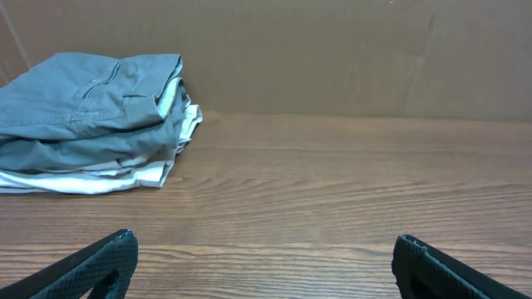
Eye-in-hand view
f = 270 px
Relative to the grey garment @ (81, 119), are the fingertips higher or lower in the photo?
lower
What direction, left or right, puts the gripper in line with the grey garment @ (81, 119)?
left
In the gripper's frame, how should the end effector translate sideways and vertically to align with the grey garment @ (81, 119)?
left: 23.4 centimeters / down: 4.2 centimeters
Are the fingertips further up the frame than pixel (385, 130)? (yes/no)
no
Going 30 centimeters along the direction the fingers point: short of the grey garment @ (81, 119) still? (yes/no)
no
